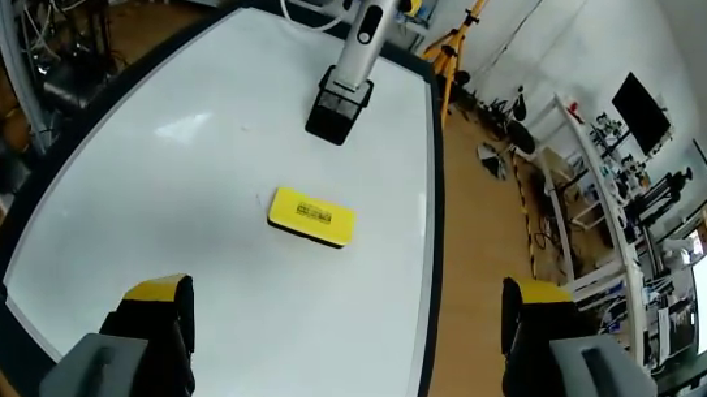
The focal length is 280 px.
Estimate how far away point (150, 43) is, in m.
1.539
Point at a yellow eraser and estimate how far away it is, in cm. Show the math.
Pixel: (310, 218)
Endpoints: (272, 204), (351, 231)
Apparent size = √((351 − 272)² + (231 − 204)²) = 83 px
True size ≈ 10.6 cm
Depth = focal length × true size / apparent size = 280 × 10.6 / 83 = 35.8 cm
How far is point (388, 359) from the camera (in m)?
0.278
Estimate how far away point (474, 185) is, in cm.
182.4
